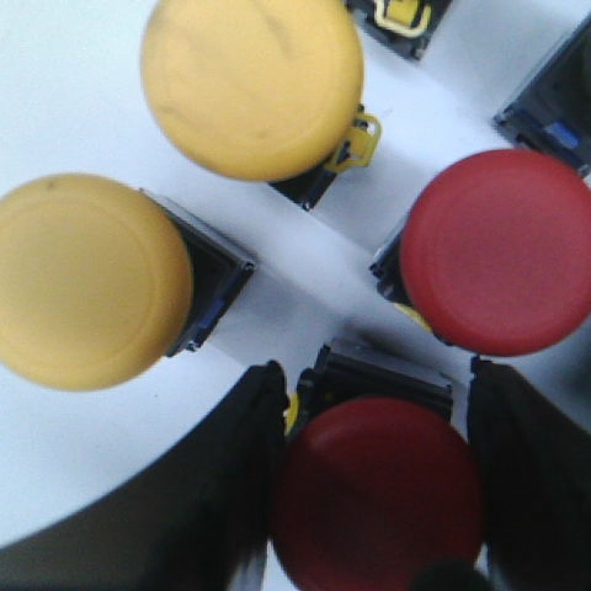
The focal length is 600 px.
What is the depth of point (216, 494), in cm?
7.7
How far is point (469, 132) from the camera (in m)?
0.182
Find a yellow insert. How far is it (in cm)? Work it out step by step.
Pixel: (88, 283)
Edges: (86, 175), (86, 388)
Size in the image = 388 - 175 = 213 px
Actual size ≈ 3.7 cm
Depth = focal length * actual size / size in the image = 600 * 3.7 / 213 = 10.4 cm
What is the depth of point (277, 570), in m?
0.184
